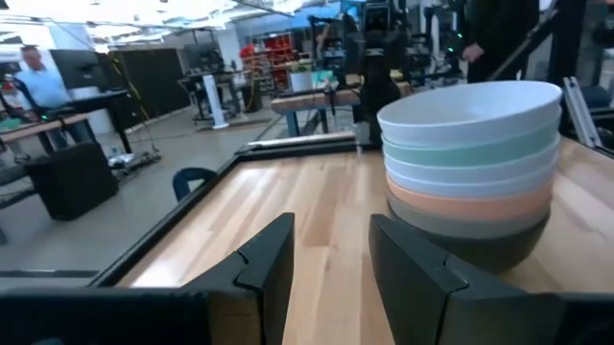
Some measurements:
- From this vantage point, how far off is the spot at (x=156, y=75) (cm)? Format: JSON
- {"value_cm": 477.8}
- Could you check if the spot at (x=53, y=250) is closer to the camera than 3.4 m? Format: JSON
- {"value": true}
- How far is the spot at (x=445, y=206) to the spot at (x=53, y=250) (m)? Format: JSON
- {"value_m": 2.968}
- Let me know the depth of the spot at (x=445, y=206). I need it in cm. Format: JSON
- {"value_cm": 23.7}
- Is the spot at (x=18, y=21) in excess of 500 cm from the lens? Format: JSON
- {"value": false}
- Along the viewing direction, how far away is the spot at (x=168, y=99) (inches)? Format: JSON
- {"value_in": 197.3}
